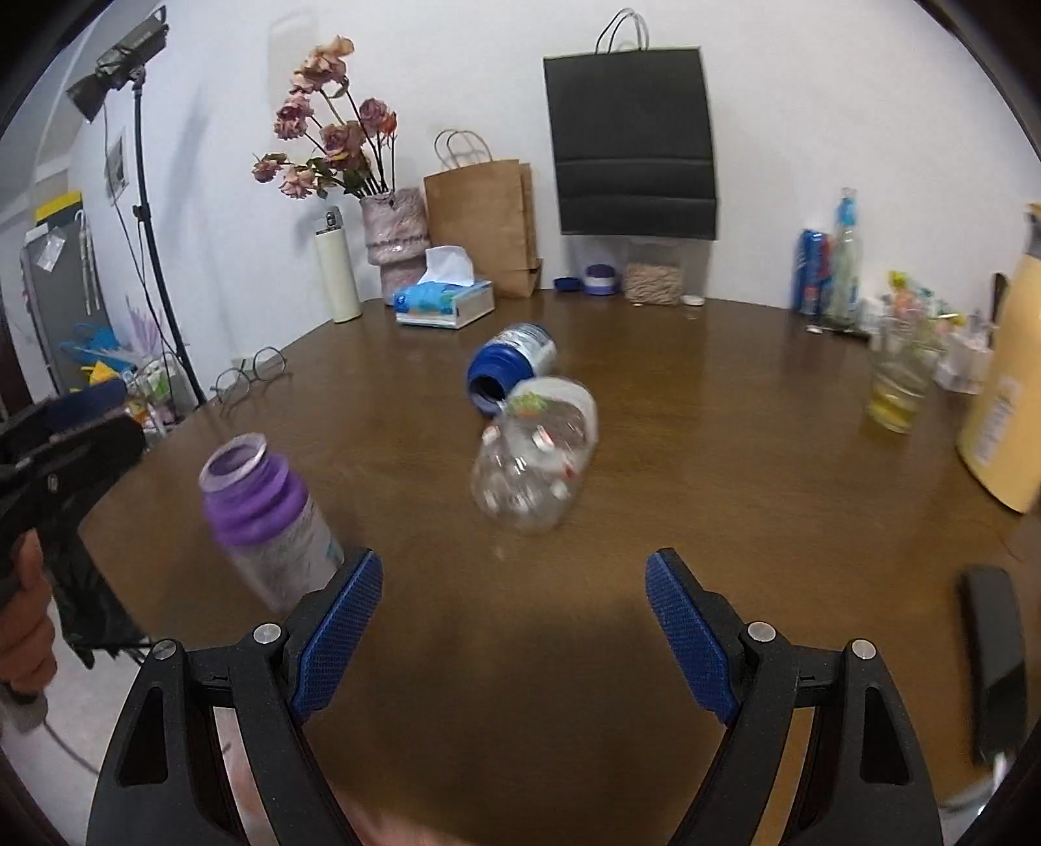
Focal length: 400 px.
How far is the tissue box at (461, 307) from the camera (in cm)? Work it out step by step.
Physical span ≈ 13.2 cm
Opposite edges: (416, 325), (493, 296)
Span in the image = √((493 − 416)² + (325 − 296)²) = 82 px
Distance from the camera = focal length × physical span ÷ span in the image = 400 × 13.2 ÷ 82 = 64.4 cm
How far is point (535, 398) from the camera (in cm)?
25.7
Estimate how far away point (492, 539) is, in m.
0.245
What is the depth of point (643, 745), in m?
0.131
